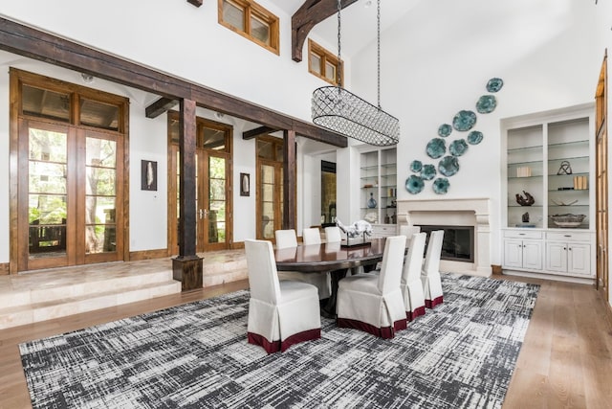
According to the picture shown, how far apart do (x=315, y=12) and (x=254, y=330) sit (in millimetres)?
5449

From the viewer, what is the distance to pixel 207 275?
4863 millimetres

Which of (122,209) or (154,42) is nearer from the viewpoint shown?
(154,42)

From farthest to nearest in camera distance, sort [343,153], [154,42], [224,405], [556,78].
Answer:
[343,153] > [556,78] > [154,42] > [224,405]

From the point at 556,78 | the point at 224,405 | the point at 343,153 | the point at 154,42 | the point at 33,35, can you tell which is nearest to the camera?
the point at 224,405

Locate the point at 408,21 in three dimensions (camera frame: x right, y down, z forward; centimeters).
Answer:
(216, -384, 666)

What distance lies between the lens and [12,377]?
2.22 meters

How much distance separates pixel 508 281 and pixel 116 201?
6.64 m

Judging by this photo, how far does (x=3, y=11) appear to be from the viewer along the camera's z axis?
2.92m

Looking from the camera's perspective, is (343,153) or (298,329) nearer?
(298,329)

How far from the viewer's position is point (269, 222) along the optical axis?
8.10 m

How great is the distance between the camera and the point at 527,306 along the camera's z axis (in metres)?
3.78

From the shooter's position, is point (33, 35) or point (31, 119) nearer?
point (33, 35)

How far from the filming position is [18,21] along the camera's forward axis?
9.96ft

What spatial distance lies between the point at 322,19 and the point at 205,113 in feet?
9.61

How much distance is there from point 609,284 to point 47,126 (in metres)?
7.40

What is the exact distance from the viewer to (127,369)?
7.63 ft

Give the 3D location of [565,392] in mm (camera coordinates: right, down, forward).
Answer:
(1663, 1201, 2029)

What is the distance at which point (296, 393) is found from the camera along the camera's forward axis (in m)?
2.01

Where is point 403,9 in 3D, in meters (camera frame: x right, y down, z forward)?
(2.02, -4.05, 6.58)

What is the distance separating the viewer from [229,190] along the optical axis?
23.5ft

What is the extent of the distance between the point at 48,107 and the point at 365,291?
5.28m

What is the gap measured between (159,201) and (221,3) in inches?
139
